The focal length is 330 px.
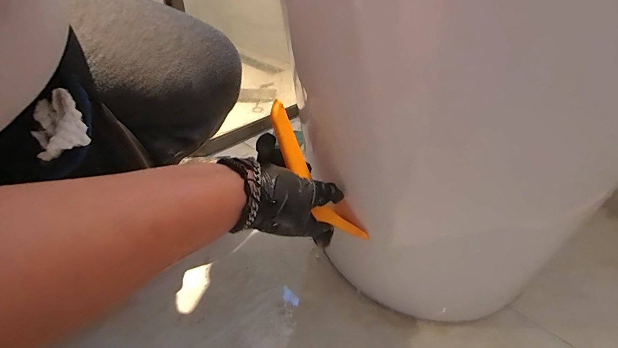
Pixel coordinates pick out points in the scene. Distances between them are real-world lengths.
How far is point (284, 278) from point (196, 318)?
127 millimetres

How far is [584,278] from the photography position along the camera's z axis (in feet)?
1.625

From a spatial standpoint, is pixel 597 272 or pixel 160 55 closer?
pixel 160 55

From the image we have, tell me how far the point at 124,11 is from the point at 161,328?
377 millimetres

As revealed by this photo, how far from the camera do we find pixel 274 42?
52.88 inches

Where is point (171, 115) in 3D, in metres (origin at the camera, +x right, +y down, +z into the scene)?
(-0.162, -0.069, 0.388)

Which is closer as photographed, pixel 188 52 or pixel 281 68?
pixel 188 52

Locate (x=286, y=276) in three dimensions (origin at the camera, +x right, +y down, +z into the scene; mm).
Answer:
(-33, 151, 484)

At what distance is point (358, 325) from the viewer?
0.421m

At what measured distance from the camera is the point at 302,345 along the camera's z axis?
16.20 inches

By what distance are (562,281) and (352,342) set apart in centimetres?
33.3

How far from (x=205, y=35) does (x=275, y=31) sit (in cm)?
100.8

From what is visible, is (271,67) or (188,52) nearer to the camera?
(188,52)

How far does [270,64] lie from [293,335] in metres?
1.148

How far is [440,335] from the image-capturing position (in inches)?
16.17

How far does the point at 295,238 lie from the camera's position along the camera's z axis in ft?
1.705

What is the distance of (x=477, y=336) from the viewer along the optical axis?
1.354 ft

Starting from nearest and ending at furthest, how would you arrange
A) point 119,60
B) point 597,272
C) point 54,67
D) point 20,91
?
point 20,91 < point 54,67 < point 119,60 < point 597,272

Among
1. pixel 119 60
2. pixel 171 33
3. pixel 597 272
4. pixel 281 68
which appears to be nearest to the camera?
pixel 119 60

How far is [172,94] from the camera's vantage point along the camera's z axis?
367 mm

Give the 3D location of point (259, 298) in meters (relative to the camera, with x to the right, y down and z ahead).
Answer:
(-0.069, 0.174, 0.459)

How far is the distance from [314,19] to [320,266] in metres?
0.343

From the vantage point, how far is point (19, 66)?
0.234 m
